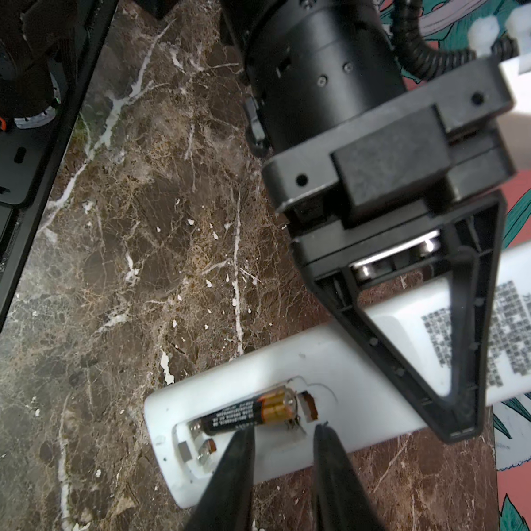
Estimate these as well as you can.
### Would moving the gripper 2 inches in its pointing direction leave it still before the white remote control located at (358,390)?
nope

